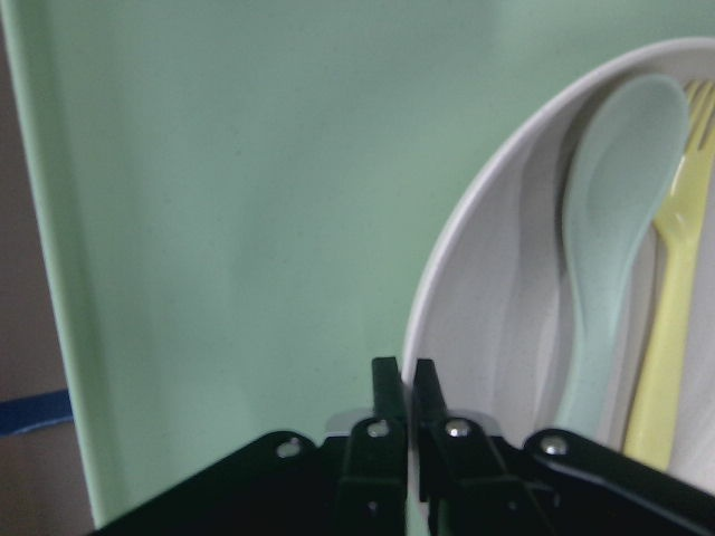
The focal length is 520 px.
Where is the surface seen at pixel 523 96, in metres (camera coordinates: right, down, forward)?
(0.052, -0.057, 0.175)

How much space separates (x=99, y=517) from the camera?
0.152 metres

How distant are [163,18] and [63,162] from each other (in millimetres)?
45

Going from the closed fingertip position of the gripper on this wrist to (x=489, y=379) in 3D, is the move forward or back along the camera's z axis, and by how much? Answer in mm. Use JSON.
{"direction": "forward", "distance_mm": 26}

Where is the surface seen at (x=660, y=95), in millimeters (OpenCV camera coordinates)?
(95, -55, 169)

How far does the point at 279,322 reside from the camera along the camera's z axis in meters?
0.163

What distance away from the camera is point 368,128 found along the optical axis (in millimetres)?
159

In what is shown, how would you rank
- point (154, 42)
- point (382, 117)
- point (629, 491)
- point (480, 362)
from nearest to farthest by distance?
1. point (629, 491)
2. point (154, 42)
3. point (382, 117)
4. point (480, 362)

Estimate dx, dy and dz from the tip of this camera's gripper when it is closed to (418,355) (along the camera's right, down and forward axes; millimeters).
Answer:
(5, -11, 3)

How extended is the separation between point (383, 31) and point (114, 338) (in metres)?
0.118

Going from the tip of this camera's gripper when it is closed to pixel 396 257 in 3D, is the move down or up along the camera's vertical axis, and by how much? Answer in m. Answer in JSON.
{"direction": "up", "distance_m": 0.042}

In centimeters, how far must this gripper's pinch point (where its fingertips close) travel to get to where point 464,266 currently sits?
4.5

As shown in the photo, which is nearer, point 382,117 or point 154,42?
point 154,42

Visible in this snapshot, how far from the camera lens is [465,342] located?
0.580 ft

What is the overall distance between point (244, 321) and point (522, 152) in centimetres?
10.2

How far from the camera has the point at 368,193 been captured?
164 mm

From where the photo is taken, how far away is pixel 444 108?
166 mm

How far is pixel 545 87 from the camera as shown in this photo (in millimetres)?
177

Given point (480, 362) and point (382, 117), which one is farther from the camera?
point (480, 362)

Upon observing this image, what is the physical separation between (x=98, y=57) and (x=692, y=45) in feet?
0.561

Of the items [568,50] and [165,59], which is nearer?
[165,59]

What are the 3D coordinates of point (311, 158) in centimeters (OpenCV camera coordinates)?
(-1.6, -3.2, 15.5)

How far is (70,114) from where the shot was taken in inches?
5.22

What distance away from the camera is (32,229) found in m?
0.136

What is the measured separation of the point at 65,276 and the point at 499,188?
130 millimetres

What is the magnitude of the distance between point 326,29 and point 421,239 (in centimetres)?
7.0

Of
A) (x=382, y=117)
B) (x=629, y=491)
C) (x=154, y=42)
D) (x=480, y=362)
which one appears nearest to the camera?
(x=629, y=491)
